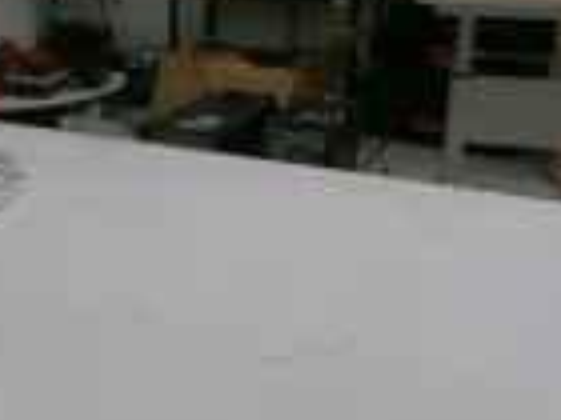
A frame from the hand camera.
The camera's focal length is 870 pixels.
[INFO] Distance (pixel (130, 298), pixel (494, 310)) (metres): 0.13
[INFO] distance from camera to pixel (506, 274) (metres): 0.34
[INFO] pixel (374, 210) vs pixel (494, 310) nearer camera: pixel (494, 310)
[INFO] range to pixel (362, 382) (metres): 0.26
